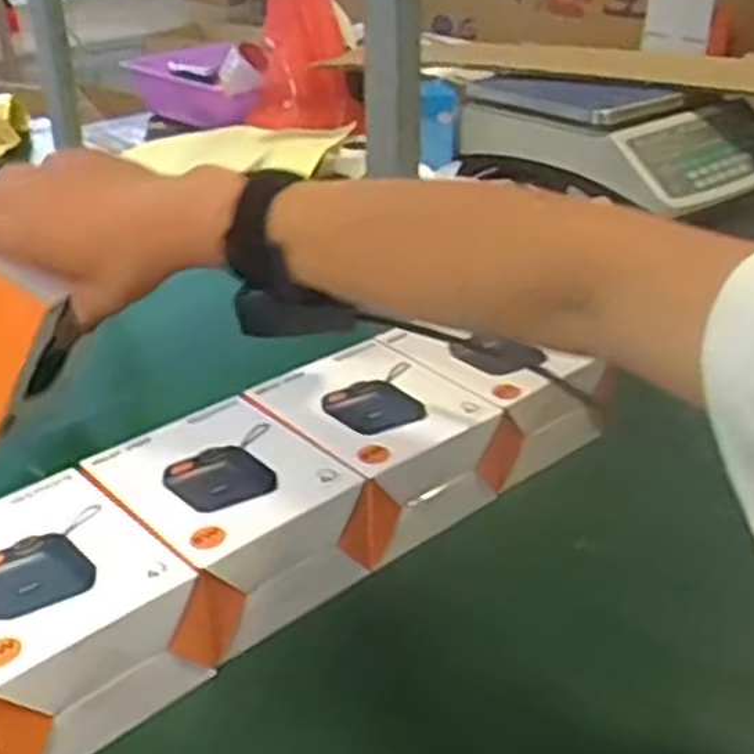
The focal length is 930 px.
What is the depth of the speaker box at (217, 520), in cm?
47.9
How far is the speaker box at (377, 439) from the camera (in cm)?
53.3
